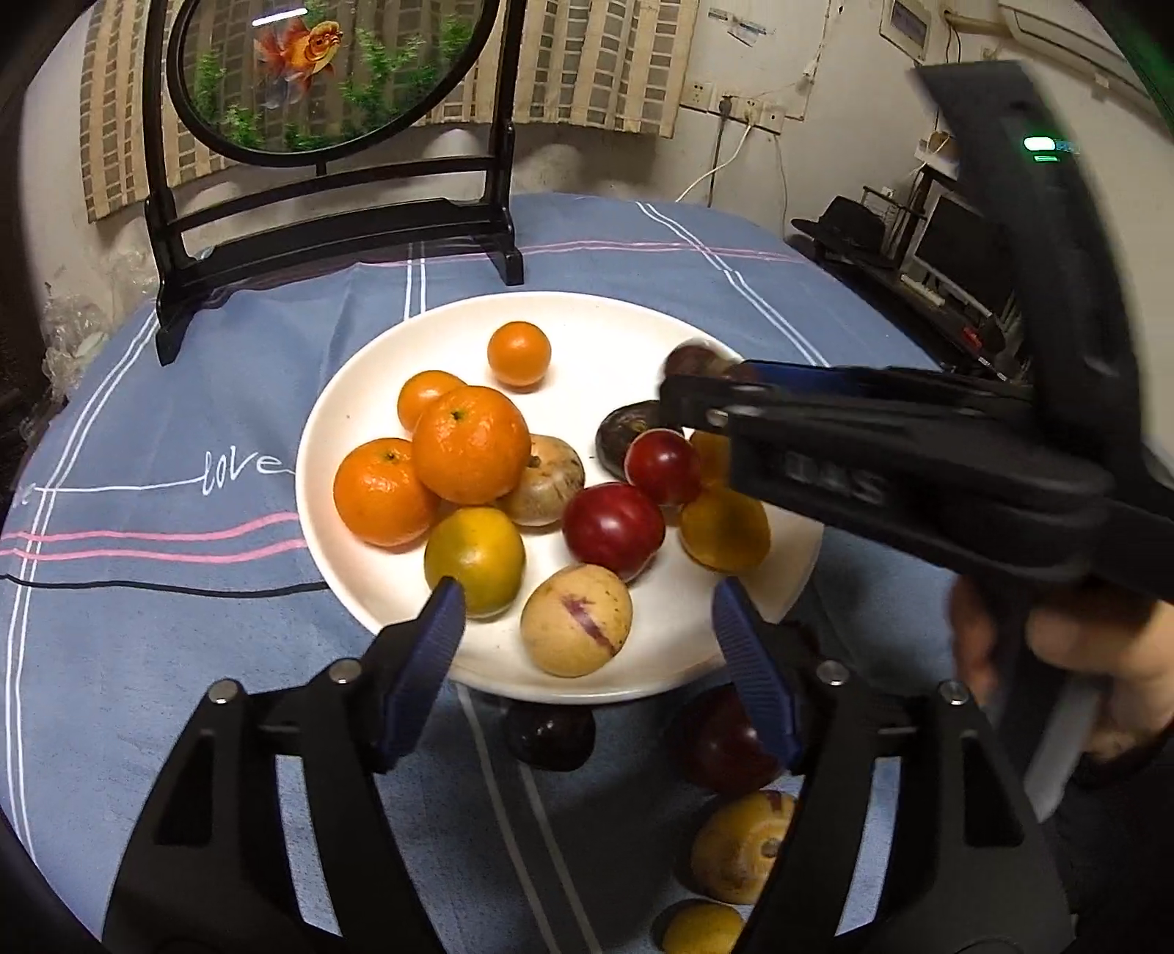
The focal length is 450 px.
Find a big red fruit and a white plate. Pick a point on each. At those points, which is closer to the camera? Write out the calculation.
Big red fruit: pixel (613, 528), depth ≈ 16.3 cm
White plate: pixel (609, 346), depth ≈ 28.9 cm
Compare the depths: 16.3 < 28.9
Answer: big red fruit
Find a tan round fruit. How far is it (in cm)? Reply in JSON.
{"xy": [577, 621], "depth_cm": 13.4}
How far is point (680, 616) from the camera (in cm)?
17.7
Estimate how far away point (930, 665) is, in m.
0.168
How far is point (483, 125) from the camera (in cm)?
77.5
